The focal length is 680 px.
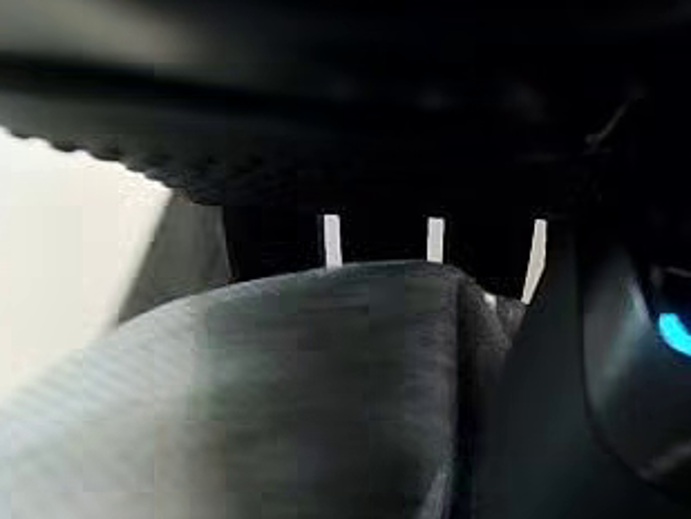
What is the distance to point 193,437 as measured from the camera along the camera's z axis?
0.09 meters

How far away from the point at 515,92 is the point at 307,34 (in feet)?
0.06

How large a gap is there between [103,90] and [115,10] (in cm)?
1.1

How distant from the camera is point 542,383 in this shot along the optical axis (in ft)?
0.21

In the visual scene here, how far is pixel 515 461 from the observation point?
6.5cm

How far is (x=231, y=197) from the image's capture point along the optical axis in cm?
8.5

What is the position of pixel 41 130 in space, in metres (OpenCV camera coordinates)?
(-0.029, -0.012, 0.074)

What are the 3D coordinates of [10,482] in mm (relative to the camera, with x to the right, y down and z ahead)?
(-39, 27, 86)

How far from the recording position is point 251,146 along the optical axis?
0.07 m

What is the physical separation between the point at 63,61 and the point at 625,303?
0.05 m

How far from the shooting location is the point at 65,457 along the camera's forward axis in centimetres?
8.6

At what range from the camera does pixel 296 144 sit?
0.228ft

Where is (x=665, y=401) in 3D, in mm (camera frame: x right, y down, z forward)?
(26, 12, 52)

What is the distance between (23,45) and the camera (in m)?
0.06

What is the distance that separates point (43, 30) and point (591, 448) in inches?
2.22

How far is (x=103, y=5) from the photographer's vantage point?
0.188 ft
